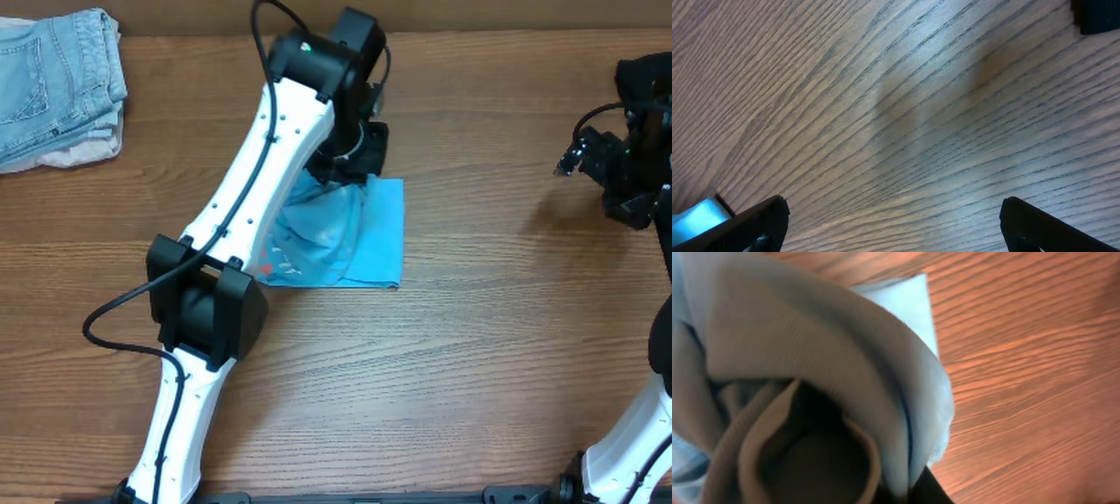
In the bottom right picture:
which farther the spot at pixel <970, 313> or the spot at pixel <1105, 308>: The spot at pixel <1105, 308>.
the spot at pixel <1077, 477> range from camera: 35.2 centimetres.
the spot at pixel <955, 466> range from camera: 28.3 centimetres.
